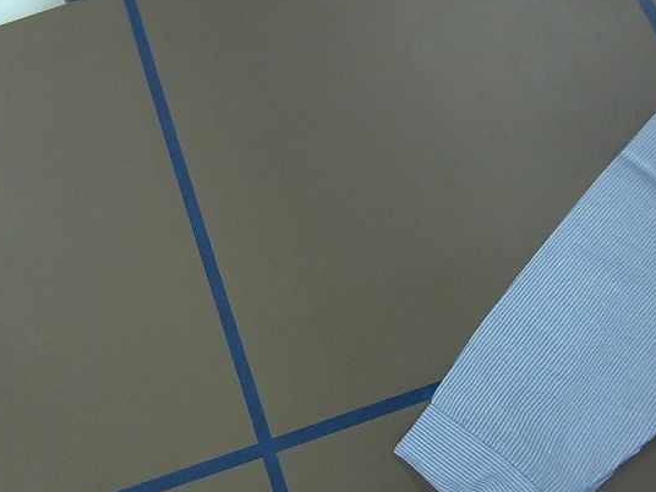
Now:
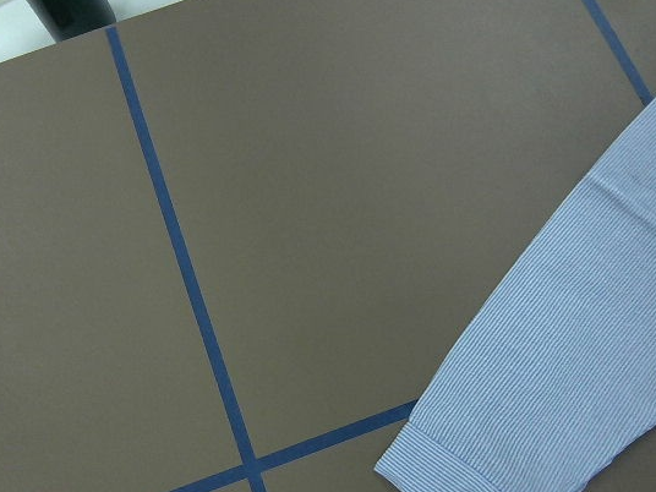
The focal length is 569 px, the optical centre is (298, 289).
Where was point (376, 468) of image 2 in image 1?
[396, 450]
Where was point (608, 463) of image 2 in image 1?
[637, 451]
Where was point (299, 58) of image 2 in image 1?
[323, 23]
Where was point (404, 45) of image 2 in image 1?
[433, 13]
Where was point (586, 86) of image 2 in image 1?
[623, 60]
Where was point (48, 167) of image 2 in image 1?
[59, 131]
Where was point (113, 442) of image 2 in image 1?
[124, 418]
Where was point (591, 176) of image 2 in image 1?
[626, 154]
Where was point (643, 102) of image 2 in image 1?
out of view
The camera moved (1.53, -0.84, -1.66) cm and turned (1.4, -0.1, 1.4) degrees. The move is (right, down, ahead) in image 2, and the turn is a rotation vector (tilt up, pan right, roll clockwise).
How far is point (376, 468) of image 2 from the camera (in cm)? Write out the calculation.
In image 1: (396, 450)
Lens distortion: small
With the camera's turn undone = (396, 450) rotated by (-1.4, 0.1, -1.4) degrees = (402, 463)
Shift in x = 402 − 376 = 26 px
Pixels from centre = 402 − 298 = 104 px
Depth = (focal length × move right − pixels from centre × move ahead) ÷ shift = (569 × 1.53 − 104 × (-1.66)) ÷ 26 = (870.57 − (-172.64)) ÷ 26 = 1043.21 ÷ 26 = 40.1 cm
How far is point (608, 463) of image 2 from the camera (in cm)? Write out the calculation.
In image 1: (637, 451)
Lens distortion: small
With the camera's turn undone = (637, 451) rotated by (-1.4, 0.1, -1.4) degrees = (645, 458)
Shift in x = 645 − 608 = 37 px
Pixels from centre = 645 − 298 = 347 px
Depth = (focal length × move right − pixels from centre × move ahead) ÷ shift = (569 × 1.53 − 347 × (-1.66)) ÷ 37 = (870.57 − (-576.02)) ÷ 37 = 1446.59 ÷ 37 = 39.1 cm
